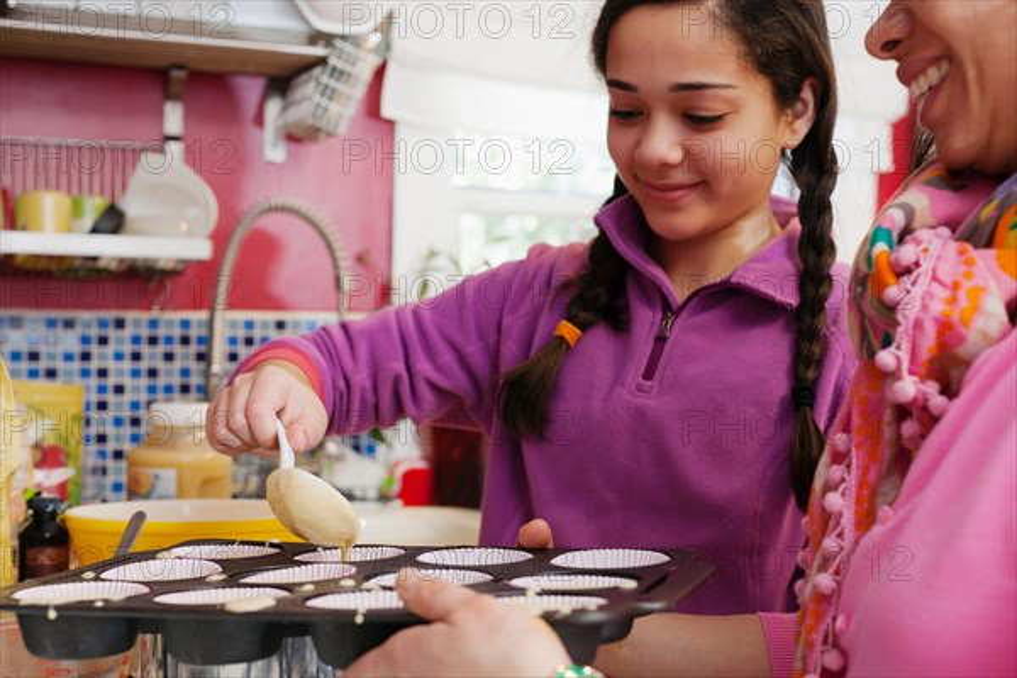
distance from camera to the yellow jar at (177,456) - 2.14 meters.
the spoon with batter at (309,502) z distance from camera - 1.44 meters.
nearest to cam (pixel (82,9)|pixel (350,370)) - Pixel (350,370).
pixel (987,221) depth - 1.27 meters.
